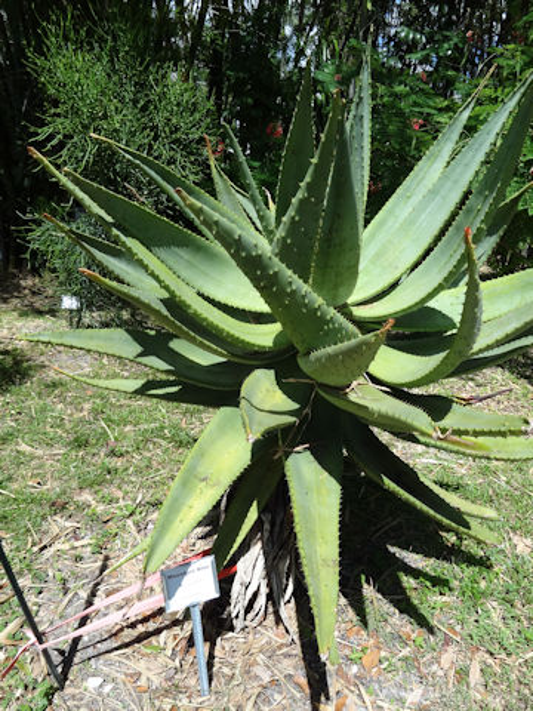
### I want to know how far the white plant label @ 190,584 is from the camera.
Approximately 152.0 cm.

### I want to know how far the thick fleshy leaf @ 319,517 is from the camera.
Approximately 135.0 cm.

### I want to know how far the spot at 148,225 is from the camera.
Approximately 138.6 cm.

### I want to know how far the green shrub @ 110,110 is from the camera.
Approximately 367.3 cm.

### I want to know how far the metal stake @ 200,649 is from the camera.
Approximately 156.1 cm.

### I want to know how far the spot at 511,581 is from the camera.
Approximately 201.5 cm.

